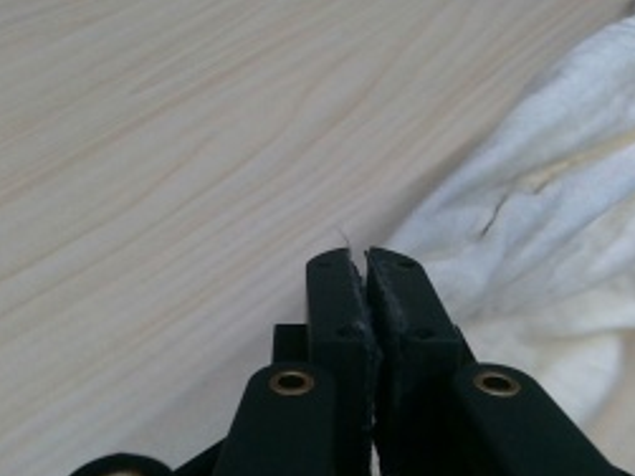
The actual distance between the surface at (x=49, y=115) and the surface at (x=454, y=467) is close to 235 millimeters.
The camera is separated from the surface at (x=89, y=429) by 164 millimeters.
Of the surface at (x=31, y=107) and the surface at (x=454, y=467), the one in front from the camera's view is the surface at (x=454, y=467).
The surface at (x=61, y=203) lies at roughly 215 millimeters from the camera.
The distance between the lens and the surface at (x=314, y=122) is 237 millimeters.
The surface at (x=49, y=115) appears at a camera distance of 244 millimeters.
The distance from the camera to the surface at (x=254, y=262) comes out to 197 millimeters.
